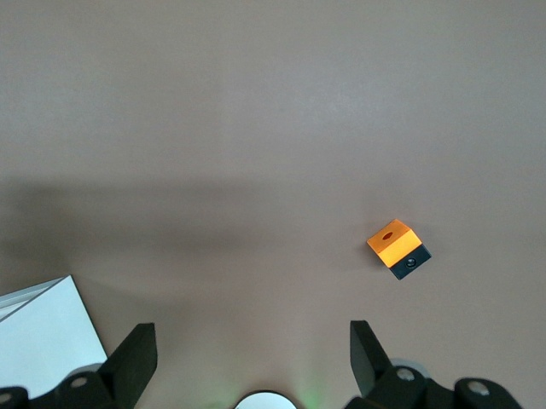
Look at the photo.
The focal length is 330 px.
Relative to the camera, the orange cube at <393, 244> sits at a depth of 0.572 m.
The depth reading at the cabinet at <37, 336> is 0.539 m.
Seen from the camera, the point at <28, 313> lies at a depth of 0.533 m.
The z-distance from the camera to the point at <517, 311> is 0.673 m.
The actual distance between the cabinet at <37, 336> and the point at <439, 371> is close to 0.778 m.
